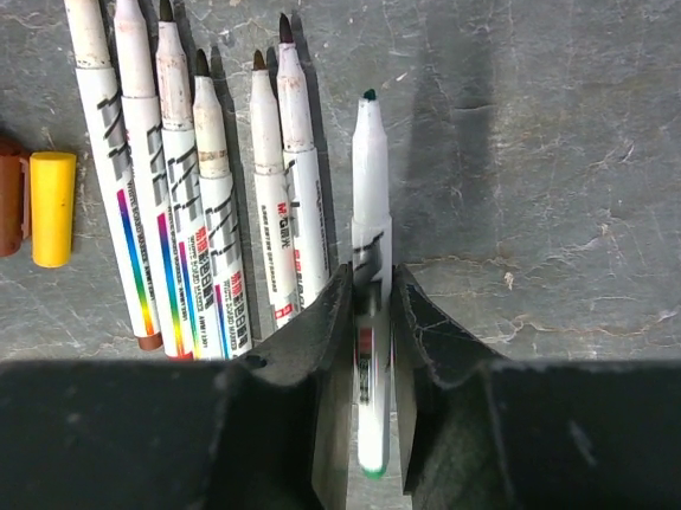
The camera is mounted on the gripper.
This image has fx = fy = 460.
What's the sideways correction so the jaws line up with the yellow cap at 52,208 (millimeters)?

103 to the left

